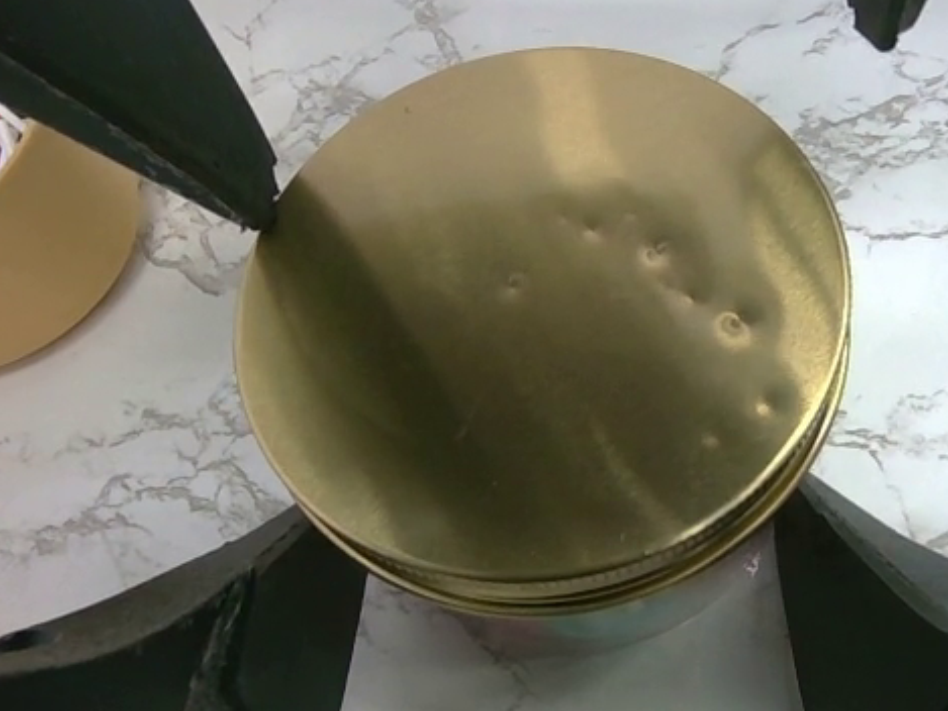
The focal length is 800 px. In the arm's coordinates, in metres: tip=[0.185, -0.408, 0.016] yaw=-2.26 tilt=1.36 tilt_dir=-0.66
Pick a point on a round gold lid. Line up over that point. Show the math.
Round gold lid: pixel (546, 295)
Where the gripper would land: (574, 473)
Offset right in the picture ≈ 0.006 m (measured in the arm's xy plane; from this camera angle, the point appears left of the landing spot)
Offset up in the picture ≈ 0.002 m
Picture right, in the arm's axes = (cos(yaw), sin(yaw)) = (cos(-2.26), sin(-2.26)) = (-0.636, -0.772)
Picture up, in the arm's axes = (-sin(yaw), cos(yaw)) = (0.772, -0.636)
Move = offset right × picture right + offset up × picture up = 0.006 × (-0.636, -0.772) + 0.002 × (0.772, -0.636) = (-0.002, -0.006) m
Goal = tip + move = (0.185, -0.408) + (-0.002, -0.006) = (0.183, -0.414) m
Length of the move = √((-0.002)² + (-0.006)²) = 0.006 m
Already lined up (within 0.02 m)? 0.006 < 0.02, so yes
